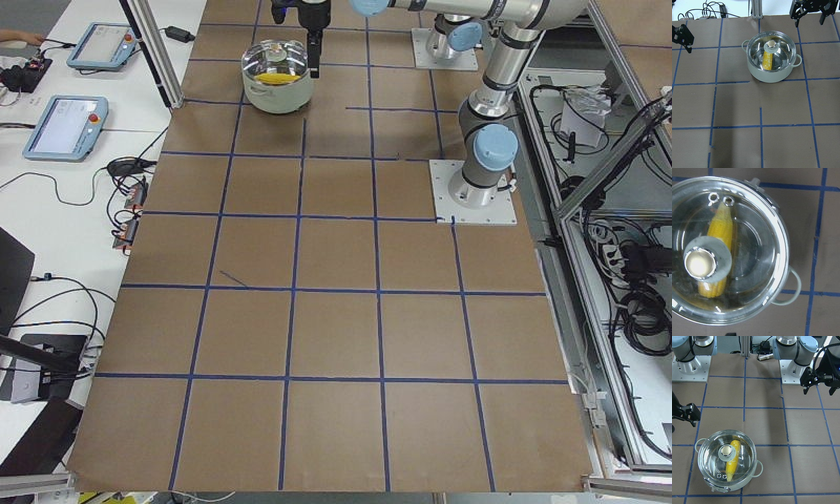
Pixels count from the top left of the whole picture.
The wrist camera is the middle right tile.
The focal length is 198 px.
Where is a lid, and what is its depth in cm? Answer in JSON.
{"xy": [750, 246], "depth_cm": 41.5}
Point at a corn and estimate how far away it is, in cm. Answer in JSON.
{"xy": [720, 225], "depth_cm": 36.3}
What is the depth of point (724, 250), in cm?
28.7
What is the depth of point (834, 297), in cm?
47.6
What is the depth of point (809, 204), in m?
0.436
